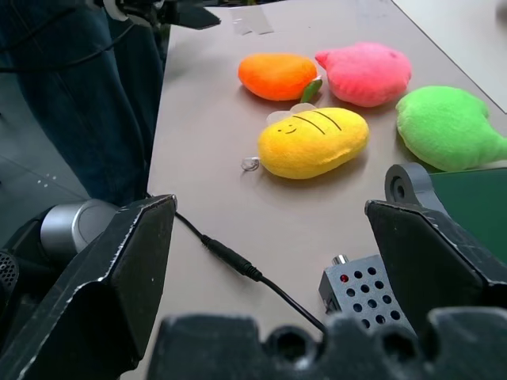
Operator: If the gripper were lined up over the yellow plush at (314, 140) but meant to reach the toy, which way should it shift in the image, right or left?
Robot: Right
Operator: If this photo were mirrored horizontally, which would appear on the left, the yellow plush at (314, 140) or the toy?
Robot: The toy
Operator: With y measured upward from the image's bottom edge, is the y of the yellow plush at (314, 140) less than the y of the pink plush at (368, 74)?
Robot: Yes
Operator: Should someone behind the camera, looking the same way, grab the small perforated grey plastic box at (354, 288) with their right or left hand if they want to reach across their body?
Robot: Left
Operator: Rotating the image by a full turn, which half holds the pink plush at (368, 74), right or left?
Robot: Right
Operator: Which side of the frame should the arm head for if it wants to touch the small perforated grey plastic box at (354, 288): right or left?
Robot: Right
